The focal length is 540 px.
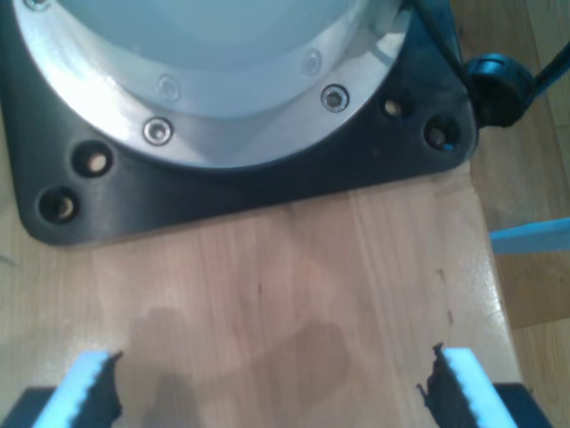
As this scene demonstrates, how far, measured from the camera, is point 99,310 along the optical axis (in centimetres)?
17.0

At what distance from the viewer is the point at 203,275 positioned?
172 mm

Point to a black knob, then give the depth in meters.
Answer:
(499,85), 0.175 meters

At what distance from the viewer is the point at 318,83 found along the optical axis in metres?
0.127

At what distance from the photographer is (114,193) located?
0.551 ft

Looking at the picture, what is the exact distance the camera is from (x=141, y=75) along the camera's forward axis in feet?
0.364

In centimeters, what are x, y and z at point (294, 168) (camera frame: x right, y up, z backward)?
(0.2, 1.5, -15.9)

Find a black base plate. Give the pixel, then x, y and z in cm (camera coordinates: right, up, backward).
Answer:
(268, 183), at (-0.5, 1.0, -15.8)

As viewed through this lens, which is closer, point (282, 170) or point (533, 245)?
point (282, 170)

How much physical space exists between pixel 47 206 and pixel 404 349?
120 mm

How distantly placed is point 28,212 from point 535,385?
3.129 feet

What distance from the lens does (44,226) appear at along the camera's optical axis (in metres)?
0.166

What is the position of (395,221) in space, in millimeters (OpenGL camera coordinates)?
(36, -1, -177)

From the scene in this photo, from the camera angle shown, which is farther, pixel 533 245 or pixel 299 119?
pixel 533 245

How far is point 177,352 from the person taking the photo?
170mm

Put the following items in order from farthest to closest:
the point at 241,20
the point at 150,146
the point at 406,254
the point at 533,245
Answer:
the point at 533,245 → the point at 406,254 → the point at 150,146 → the point at 241,20

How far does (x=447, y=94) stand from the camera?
176 mm

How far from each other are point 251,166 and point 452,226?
0.070 meters

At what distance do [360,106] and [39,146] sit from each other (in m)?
0.098
